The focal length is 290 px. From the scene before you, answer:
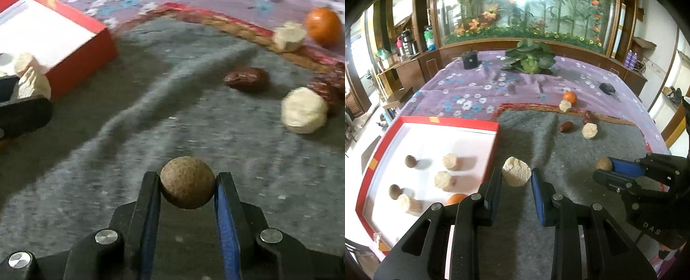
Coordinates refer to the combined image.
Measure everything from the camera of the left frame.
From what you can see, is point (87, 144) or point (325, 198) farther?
point (87, 144)

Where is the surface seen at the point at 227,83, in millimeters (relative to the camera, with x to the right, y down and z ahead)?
(39, -40, 202)

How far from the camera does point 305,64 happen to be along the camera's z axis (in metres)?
0.204

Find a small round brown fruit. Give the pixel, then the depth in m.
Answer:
(187, 182), 0.112 m

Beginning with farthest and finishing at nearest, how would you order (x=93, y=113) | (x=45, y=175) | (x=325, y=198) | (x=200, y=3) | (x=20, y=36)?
(x=20, y=36) → (x=200, y=3) → (x=93, y=113) → (x=45, y=175) → (x=325, y=198)

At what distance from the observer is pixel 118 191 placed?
0.179 meters

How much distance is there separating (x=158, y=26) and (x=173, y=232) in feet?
0.605

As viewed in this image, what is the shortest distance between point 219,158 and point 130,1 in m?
0.225

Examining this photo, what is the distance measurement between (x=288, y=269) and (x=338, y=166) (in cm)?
12.7

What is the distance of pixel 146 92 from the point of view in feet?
0.711

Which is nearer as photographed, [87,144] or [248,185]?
[248,185]

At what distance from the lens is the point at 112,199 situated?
17.6 cm

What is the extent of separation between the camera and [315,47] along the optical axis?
21.9 cm

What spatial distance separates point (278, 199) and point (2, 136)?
15.3 centimetres

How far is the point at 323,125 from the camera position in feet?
0.589

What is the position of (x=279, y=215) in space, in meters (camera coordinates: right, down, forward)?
(0.061, 0.045, 0.156)

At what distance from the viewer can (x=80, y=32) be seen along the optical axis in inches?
10.71

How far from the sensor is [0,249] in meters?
0.163
